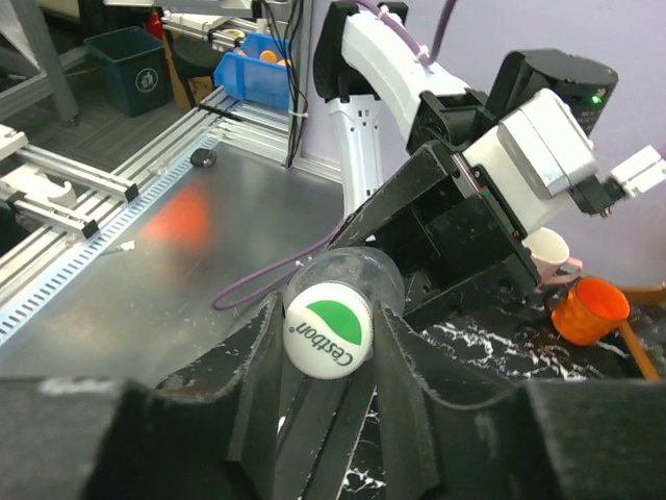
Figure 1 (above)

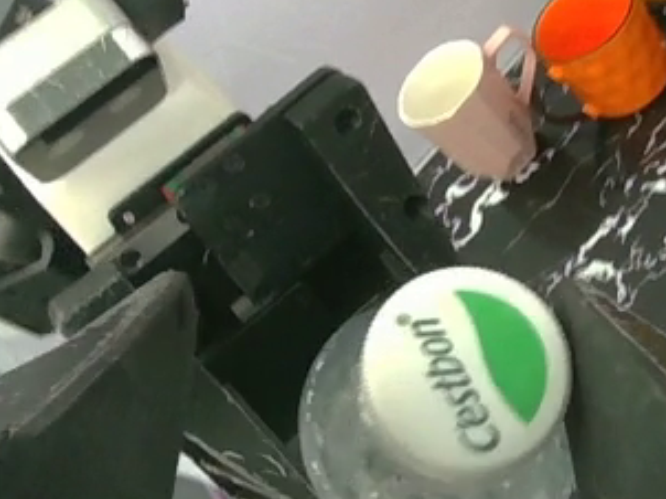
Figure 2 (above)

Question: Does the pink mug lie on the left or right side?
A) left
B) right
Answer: B)

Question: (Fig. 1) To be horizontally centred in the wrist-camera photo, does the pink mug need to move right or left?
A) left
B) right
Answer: A)

